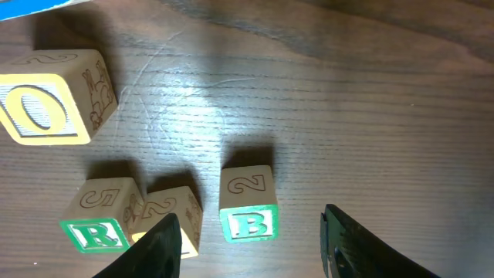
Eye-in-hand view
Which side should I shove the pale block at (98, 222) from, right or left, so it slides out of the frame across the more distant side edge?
left
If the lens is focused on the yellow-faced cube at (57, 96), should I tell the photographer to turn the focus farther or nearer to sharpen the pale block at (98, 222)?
farther
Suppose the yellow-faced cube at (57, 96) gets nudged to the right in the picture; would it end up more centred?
yes
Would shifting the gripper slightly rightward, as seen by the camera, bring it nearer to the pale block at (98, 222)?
no
